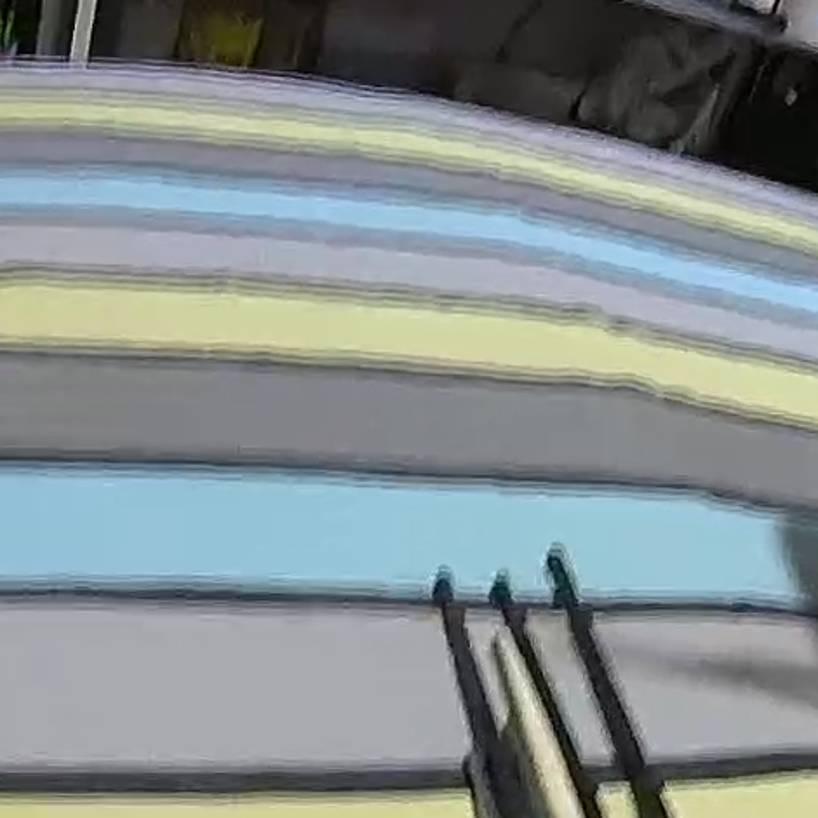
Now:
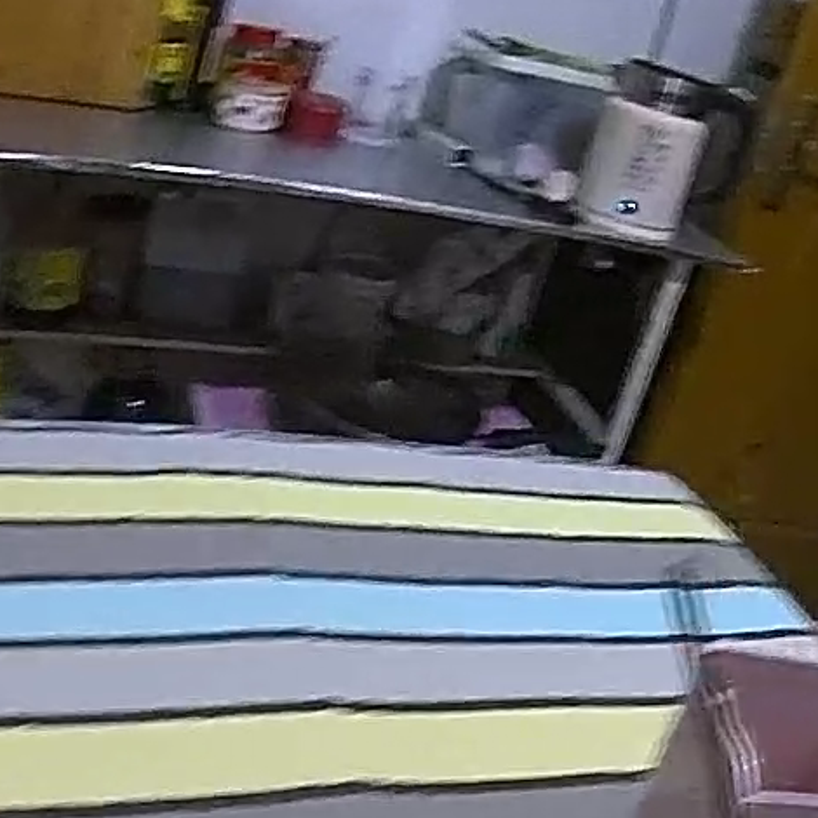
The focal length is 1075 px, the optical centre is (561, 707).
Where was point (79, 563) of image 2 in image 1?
[294, 174]
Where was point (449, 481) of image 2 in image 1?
[687, 178]
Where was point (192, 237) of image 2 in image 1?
[374, 20]
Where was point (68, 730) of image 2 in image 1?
[282, 294]
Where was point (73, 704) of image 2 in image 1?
[289, 275]
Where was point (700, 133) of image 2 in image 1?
out of view
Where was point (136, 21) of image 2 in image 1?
out of view
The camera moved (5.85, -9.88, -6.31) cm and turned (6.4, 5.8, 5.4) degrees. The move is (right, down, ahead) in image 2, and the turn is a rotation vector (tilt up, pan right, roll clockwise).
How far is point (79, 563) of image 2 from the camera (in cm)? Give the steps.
In image 1: (294, 174)
Lens distortion: too large to triangulate
Depth ≈ 48.0 cm
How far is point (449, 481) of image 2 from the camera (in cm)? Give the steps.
In image 1: (687, 178)
Lens distortion: too large to triangulate
Depth ≈ 66.3 cm
